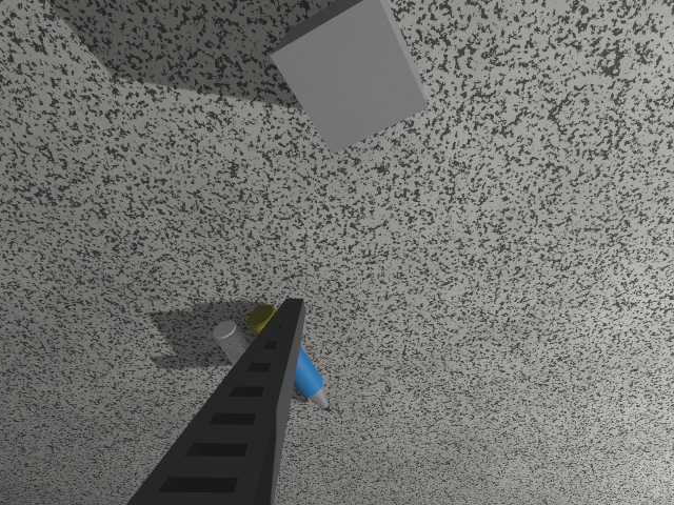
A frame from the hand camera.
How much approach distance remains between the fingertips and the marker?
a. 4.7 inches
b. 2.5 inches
b
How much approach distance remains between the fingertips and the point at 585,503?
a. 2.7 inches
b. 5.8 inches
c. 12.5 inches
a
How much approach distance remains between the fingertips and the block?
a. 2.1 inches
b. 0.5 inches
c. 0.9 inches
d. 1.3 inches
a
